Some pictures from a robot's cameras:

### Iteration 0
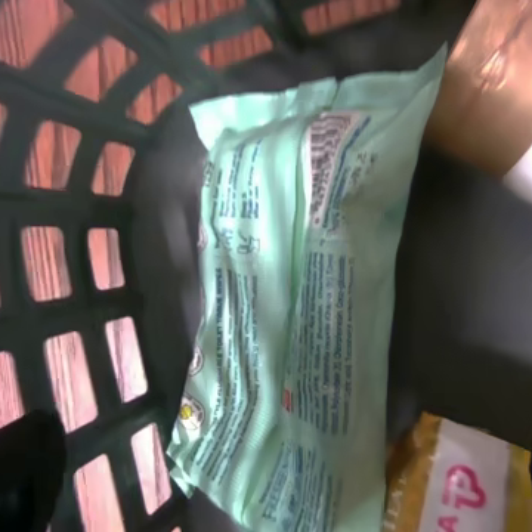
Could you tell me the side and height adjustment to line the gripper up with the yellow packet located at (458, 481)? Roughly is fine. Right 4 cm / down 2 cm.

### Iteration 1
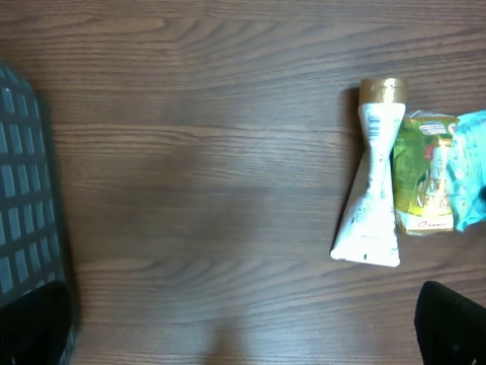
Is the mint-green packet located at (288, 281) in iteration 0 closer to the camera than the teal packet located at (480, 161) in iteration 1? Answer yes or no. Yes.
